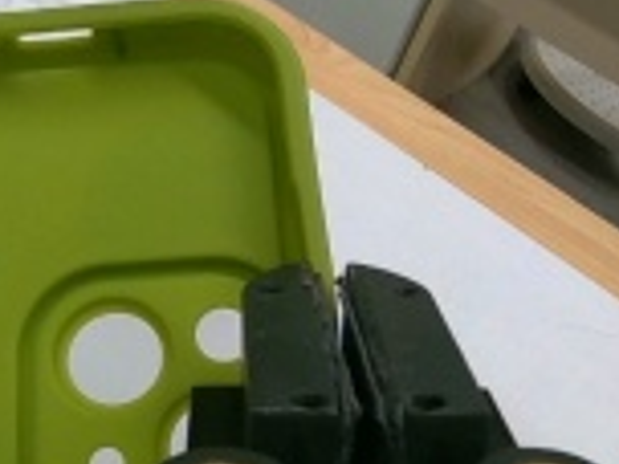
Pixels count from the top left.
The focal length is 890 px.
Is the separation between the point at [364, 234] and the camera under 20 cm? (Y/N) N
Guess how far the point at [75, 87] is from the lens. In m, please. about 0.114 m
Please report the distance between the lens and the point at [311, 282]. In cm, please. about 9.3 cm
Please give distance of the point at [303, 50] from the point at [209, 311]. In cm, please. about 42.8 cm
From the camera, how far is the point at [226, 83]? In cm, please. about 11.5 cm
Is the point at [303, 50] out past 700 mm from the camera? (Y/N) N
